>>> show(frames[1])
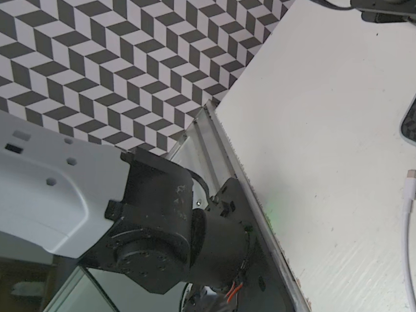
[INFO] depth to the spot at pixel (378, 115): 11.0 in
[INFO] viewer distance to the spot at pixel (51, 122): 22.5 in
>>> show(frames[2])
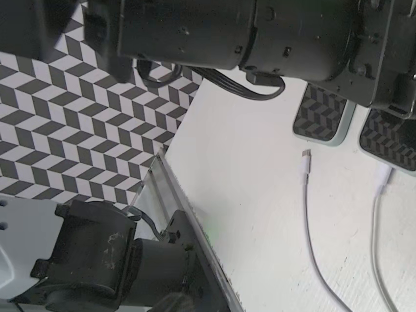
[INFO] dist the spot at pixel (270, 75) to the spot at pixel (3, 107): 20.7 in
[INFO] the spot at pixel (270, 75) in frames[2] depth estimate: 6.5 in
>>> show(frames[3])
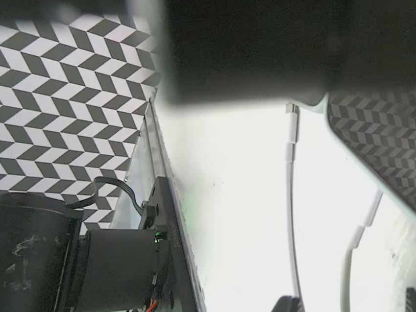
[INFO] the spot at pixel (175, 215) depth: 12.7 in
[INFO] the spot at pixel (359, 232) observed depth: 5.0 in
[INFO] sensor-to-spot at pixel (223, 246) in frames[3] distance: 9.3 in
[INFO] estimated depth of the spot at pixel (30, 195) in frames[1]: 10.2 in
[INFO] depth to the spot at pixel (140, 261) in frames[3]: 12.2 in
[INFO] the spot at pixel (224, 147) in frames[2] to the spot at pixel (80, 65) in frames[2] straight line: 11.2 in
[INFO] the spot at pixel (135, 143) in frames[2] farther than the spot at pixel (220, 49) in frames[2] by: 20.6 in
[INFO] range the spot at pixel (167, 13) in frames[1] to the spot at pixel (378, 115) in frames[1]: 13.9 in
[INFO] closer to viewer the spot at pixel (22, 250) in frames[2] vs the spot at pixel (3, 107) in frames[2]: the spot at pixel (22, 250) in frames[2]
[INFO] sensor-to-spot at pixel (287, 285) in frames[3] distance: 6.6 in
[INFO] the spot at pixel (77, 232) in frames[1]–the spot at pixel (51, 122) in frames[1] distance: 13.4 in
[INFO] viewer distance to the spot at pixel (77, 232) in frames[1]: 10.8 in
